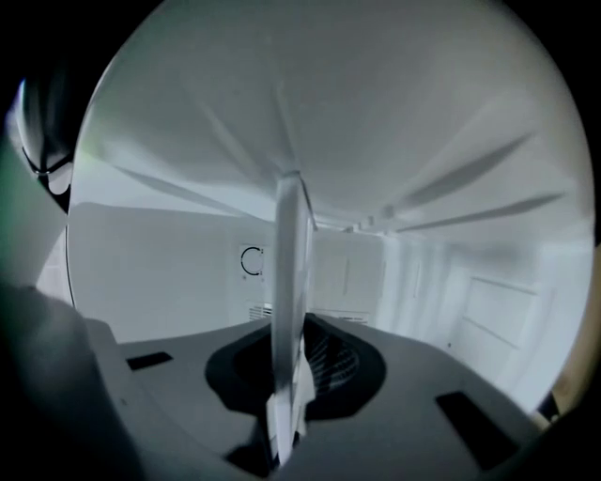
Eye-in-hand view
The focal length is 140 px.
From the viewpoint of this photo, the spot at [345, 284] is 205 mm away.
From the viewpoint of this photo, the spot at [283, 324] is 72 mm away.
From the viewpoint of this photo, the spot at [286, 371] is 72 mm away.
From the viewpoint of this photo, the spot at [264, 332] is 74 mm away.
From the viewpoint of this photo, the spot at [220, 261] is 199 mm away.
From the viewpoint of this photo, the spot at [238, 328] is 73 mm away.
